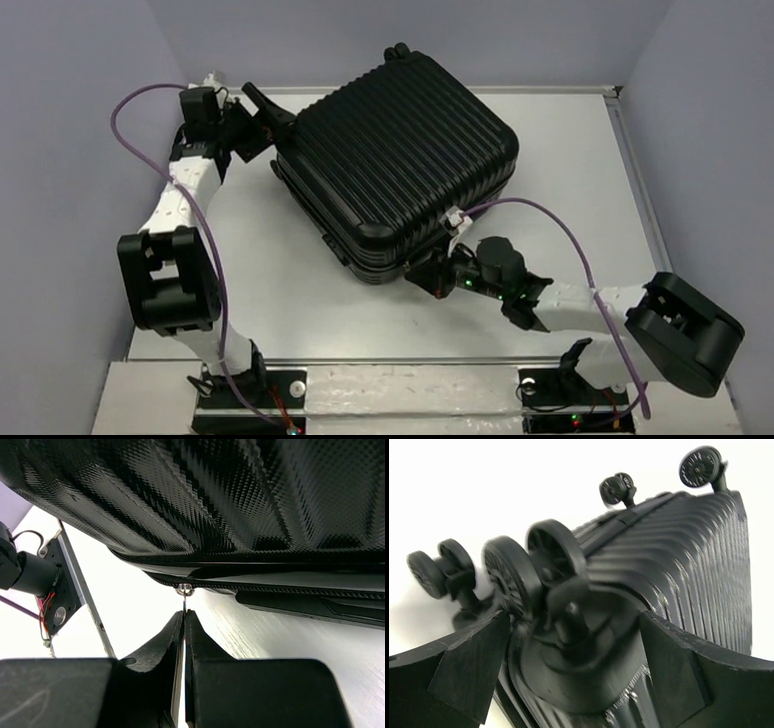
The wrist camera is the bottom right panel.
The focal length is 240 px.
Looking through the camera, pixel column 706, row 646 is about 8.5 centimetres away.
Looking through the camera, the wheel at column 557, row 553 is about 13.7 centimetres away.
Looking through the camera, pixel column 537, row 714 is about 16.5 centimetres away.
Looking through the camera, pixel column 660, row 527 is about 23.5 centimetres away.
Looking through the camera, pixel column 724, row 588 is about 26.3 centimetres away.
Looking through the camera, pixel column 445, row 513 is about 26.7 centimetres away.
